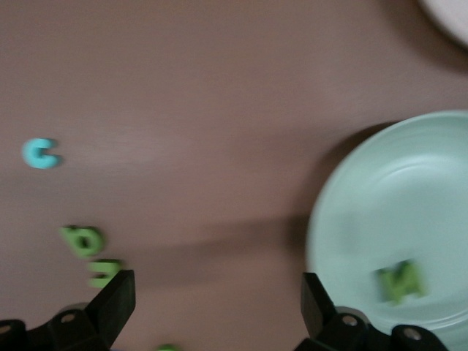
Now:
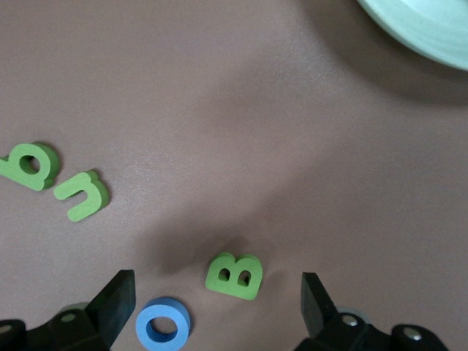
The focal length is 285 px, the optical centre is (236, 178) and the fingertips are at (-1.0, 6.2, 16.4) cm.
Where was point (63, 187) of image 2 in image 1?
[95, 266]
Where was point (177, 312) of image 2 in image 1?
out of view
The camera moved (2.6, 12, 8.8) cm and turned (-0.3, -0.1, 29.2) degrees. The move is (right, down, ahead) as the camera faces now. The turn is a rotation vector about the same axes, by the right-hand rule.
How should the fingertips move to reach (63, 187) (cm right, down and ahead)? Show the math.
Same point in image 1: (95, 266)
Lens distortion: small
Corrected for the turn = (95, 266) rotated by (0.3, 0.1, -29.2) degrees = (156, 322)
Parallax in y = 322 − 187 = 135 px
Pixels from centre = 322 − 178 = 144 px
Depth = (focal length × move down − pixels from centre × move ahead) ÷ parallax = (285 × 12 − 144 × 8.8) ÷ 135 = (3420 − 1267.2) ÷ 135 = 2152.8 ÷ 135 = 15.9 cm
Right of the camera = (x − centre x) × depth ÷ focal length = (63 − 236) × 15.9 ÷ 285 = -9.7 cm
Down from the camera = (y − centre y) × depth ÷ focal length = (187 − 178) × 15.9 ÷ 285 = 0.5 cm
From the fingertips = (right, down, depth) − fingertips = (-9.7, 0.5, 15.9) − (-1.0, 6.2, 16.4) = (-8.7, -5.7, -0.5) cm
Between the fingers? no
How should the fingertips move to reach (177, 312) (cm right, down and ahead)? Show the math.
Same point in image 1: out of view, so can't triangulate
Depth by eye ≈ 16.5 cm
Right of the camera = (x − centre x) × depth ÷ focal length = (177 − 236) × 16.5 ÷ 285 = -3.4 cm
Down from the camera = (y − centre y) × depth ÷ focal length = (312 − 178) × 16.5 ÷ 285 = 7.8 cm
From the fingertips = (right, down, depth) − fingertips = (-3.4, 7.8, 16.5) − (-1.0, 6.2, 16.4) = (-2.4, 1.6, 0.1) cm
Between the fingers? maybe
